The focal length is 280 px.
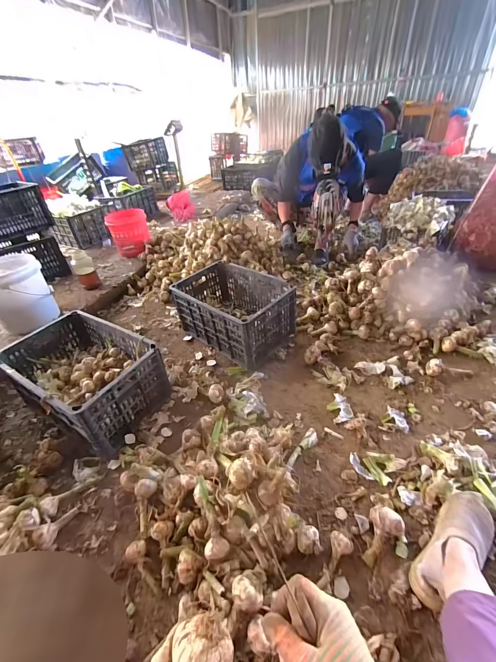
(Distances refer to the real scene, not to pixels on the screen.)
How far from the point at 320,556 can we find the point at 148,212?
2.50 meters

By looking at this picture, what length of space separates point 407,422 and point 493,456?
0.20 meters

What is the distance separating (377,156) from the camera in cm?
195.7

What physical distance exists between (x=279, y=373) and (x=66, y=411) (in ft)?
2.16

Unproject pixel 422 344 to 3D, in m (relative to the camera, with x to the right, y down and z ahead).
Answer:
(0.646, 0.048, 1.056)

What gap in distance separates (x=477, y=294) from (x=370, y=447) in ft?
2.92

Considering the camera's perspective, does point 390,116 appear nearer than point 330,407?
No

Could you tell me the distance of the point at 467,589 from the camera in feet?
1.55

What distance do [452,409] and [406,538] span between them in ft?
1.38

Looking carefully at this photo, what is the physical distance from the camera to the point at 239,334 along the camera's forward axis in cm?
95.7

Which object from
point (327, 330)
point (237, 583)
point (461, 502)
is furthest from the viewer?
point (327, 330)

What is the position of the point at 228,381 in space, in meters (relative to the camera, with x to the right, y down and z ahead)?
(-0.069, 0.181, 1.028)

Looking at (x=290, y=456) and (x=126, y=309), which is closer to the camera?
(x=290, y=456)

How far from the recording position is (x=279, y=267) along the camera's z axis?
1559 mm

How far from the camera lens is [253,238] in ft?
5.38

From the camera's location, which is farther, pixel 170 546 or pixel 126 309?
pixel 126 309

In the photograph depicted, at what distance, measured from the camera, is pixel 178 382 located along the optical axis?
3.306 ft

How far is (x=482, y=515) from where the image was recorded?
1.943 feet

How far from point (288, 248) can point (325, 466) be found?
113.6 centimetres

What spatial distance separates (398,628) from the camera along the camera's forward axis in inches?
20.33

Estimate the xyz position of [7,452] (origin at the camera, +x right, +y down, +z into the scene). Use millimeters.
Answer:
(-692, 350, 819)

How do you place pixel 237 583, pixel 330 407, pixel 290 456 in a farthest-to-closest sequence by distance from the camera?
pixel 330 407, pixel 290 456, pixel 237 583

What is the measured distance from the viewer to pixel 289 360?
1101 millimetres
